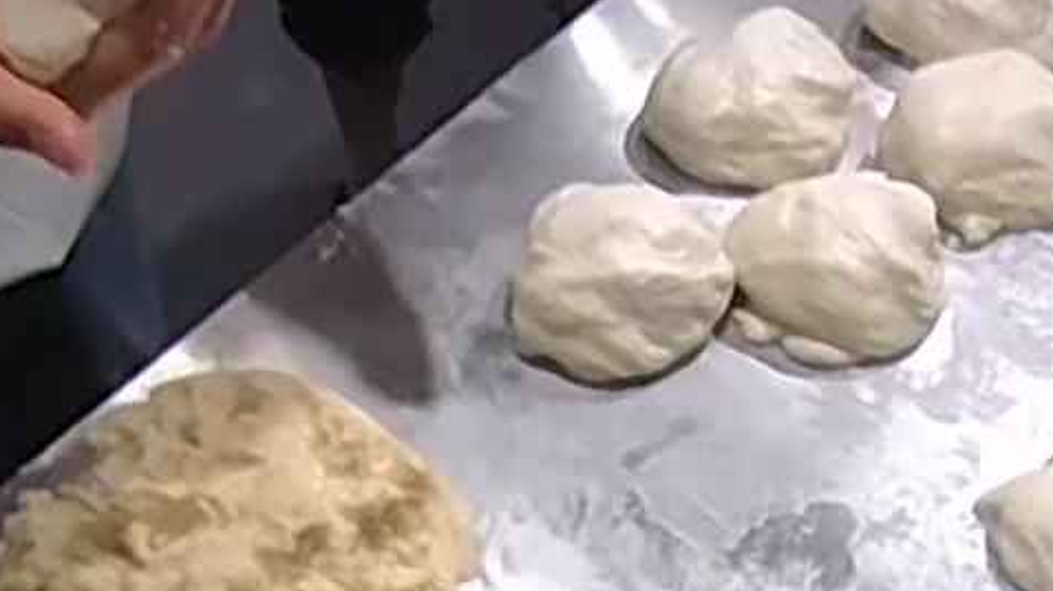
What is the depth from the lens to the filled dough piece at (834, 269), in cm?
71.2
